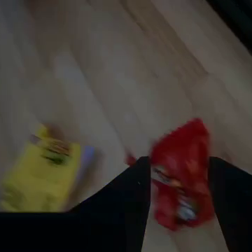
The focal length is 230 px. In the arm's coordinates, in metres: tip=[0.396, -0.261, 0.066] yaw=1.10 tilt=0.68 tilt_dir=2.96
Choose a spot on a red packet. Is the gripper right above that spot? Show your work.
Red packet: at (179, 178)
Where the gripper would land: (189, 172)
Error right in the image: about -0.006 m
Error up in the image: about -0.003 m
Image right, in the arm's axes = (cos(yaw), sin(yaw)) = (cos(1.10), sin(1.10)) = (0.454, 0.891)
Image up, in the arm's axes = (-sin(yaw), cos(yaw)) = (-0.891, 0.454)
Move = error right * image right + error up * image up = -0.006 * (0.454, 0.891) + (-0.003) * (-0.891, 0.454) = (0.000, -0.007) m
New position = tip + move = (0.396, -0.261) + (0.000, -0.007) = (0.396, -0.268) m
Distance to move = sqrt(0.000^2 + (-0.007)^2) = 0.007 m
Lined up (within 0.02 m)? 0.007 < 0.02, so yes
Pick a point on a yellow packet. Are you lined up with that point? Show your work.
Yellow packet: at (47, 171)
Where the gripper would land: (189, 172)
Error right in the image: about -0.116 m
Error up in the image: about 0.003 m
Image right, in the arm's axes = (cos(yaw), sin(yaw)) = (cos(1.10), sin(1.10)) = (0.454, 0.891)
Image up, in the arm's axes = (-sin(yaw), cos(yaw)) = (-0.891, 0.454)
Move = error right * image right + error up * image up = -0.116 * (0.454, 0.891) + 0.003 * (-0.891, 0.454) = (-0.055, -0.102) m
New position = tip + move = (0.396, -0.261) + (-0.055, -0.102) = (0.341, -0.363) m
Distance to move = sqrt((-0.055)^2 + (-0.102)^2) = 0.116 m
Lined up (within 0.02 m)? 0.116 >= 0.02, so no
